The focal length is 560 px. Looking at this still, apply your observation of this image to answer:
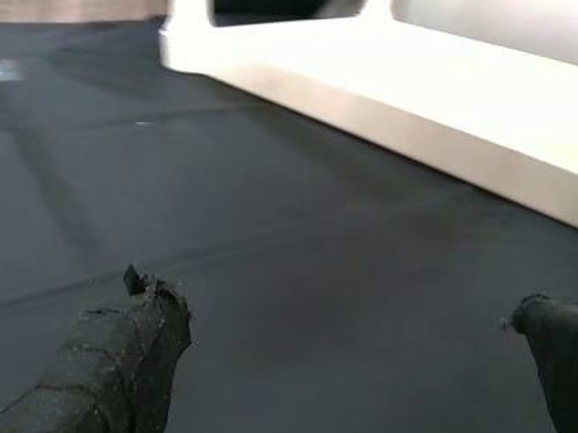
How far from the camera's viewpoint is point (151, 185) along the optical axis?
1.042ft

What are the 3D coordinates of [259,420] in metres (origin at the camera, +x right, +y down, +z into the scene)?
(-0.009, 0.065, 0.177)

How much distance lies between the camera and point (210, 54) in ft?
1.74

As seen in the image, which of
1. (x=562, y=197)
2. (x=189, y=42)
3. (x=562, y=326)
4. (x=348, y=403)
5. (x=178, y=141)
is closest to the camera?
(x=562, y=326)

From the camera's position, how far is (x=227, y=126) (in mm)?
412

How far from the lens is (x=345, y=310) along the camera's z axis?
231 mm

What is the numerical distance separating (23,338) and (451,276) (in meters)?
0.18

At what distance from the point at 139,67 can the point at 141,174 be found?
0.24 metres

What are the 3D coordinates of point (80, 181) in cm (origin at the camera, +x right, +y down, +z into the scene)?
(-11.4, -1.9, 31.4)

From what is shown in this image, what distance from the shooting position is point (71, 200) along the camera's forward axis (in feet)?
0.97

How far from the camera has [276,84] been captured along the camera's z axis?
48.4 centimetres

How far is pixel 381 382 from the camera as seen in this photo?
196mm

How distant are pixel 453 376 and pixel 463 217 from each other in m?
0.14

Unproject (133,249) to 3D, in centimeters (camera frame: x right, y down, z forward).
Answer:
(-7.1, 1.5, 25.9)

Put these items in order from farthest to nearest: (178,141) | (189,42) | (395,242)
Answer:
1. (189,42)
2. (178,141)
3. (395,242)

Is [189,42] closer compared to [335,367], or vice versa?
[335,367]

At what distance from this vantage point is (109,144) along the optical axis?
0.36 metres

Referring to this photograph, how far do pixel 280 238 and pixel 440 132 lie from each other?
0.16 metres

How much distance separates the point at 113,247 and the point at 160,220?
0.03m

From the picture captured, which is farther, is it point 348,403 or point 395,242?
point 395,242

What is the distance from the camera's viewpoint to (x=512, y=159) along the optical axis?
343 mm

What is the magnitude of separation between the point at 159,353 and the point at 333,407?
11.2 centimetres

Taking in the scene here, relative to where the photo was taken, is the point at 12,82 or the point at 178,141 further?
the point at 12,82
